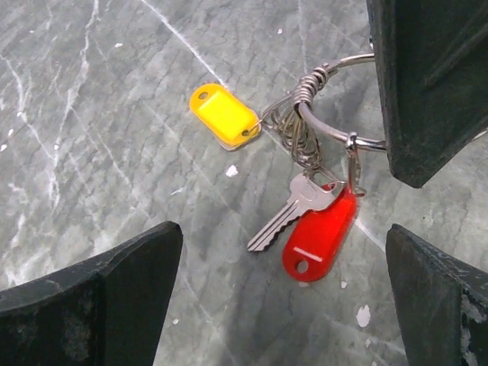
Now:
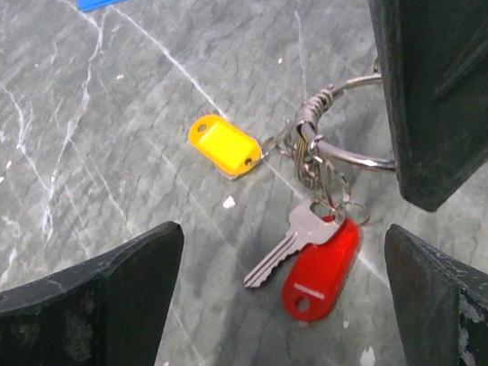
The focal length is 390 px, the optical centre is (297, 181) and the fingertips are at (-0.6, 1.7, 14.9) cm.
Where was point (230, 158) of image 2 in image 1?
[229, 129]
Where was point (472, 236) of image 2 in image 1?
[462, 204]
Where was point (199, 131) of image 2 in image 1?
[200, 98]
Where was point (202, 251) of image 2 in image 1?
[206, 217]
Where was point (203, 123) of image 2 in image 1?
[205, 90]
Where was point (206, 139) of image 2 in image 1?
[206, 108]
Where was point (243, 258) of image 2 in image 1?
[246, 223]
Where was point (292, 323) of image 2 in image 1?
[293, 283]
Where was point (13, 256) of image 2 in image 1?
[21, 221]
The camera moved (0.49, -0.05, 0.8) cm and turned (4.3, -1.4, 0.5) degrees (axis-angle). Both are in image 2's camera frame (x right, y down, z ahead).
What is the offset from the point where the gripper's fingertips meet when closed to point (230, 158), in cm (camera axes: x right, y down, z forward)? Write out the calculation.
Same point in image 1: (229, 129)
Lens distortion: small
Corrected for the turn = (229, 129) rotated by (-4.3, 1.4, -0.5) degrees = (239, 159)
Parallax in x = 239 - 230 = 9 px, too small to triangulate
Depth: about 19.5 cm
Right of the camera = (x - centre x) * depth / focal length = (230 - 297) * 19.5 / 390 = -3.4 cm
Down from the camera = (y - centre y) * depth / focal length = (158 - 181) * 19.5 / 390 = -1.1 cm
From the fingertips = (right, down, depth) - fingertips = (-3.4, -1.1, 19.5) - (-0.6, 1.7, 14.9) = (-2.8, -2.8, 4.6) cm
Between the fingers? no
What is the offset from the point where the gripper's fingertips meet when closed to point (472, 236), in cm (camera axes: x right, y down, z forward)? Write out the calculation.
Same point in image 1: (462, 204)
Lens distortion: small
Corrected for the turn = (462, 204) rotated by (-4.3, 1.4, -0.5) degrees = (475, 232)
Parallax in y = 232 - 236 = -4 px, too small to triangulate
Depth: about 16.4 cm
Right of the camera = (x - centre x) * depth / focal length = (472 - 297) * 16.4 / 390 = 7.4 cm
Down from the camera = (y - centre y) * depth / focal length = (236 - 181) * 16.4 / 390 = 2.3 cm
From the fingertips = (right, down, depth) - fingertips = (7.4, 2.3, 16.4) - (-0.6, 1.7, 14.9) = (8.0, 0.6, 1.5) cm
Between the fingers? no
